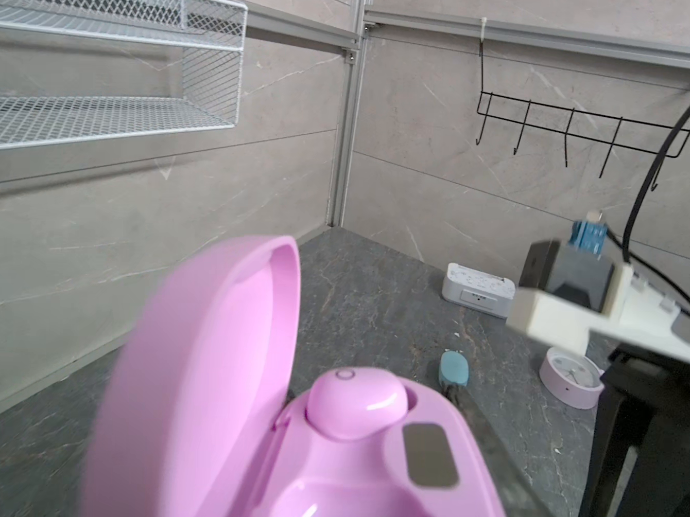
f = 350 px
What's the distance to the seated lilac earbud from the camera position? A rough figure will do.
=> 7 centimeters
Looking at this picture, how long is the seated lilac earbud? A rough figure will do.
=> 2 centimeters
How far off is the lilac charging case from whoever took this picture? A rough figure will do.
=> 6 centimeters
